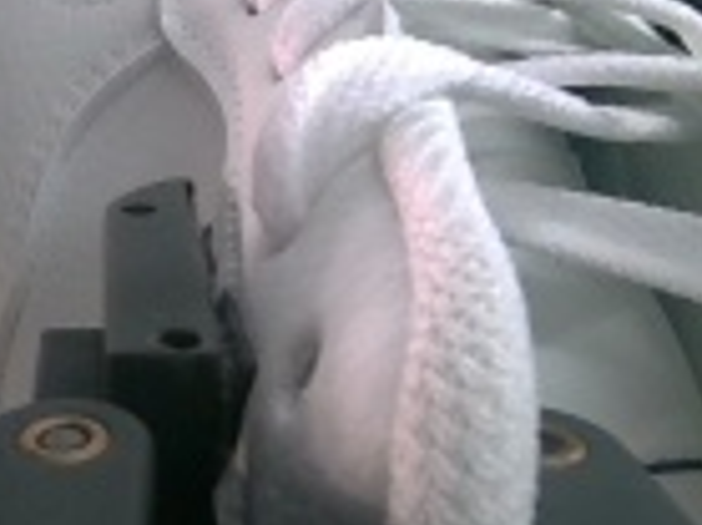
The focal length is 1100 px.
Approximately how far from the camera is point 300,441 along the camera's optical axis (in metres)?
0.083

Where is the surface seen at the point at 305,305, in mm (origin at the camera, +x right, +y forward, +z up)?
(-4, 90, -4)

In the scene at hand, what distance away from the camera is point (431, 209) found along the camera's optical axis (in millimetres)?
86

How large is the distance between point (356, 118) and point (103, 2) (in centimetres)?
5.8

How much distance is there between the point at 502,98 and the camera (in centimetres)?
11.0

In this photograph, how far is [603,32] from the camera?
0.435 ft

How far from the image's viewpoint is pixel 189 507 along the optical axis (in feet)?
0.288

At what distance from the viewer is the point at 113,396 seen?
0.086m

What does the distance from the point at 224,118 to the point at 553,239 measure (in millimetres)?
37

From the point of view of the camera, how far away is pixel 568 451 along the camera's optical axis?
8.1cm

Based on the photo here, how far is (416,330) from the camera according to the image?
78 mm

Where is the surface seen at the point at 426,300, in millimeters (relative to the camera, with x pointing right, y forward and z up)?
(5, 79, -3)

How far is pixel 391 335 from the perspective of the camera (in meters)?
0.081

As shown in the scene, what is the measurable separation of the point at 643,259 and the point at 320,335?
0.121 feet

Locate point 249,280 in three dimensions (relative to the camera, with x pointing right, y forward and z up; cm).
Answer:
(-0.9, 9.8, -0.2)
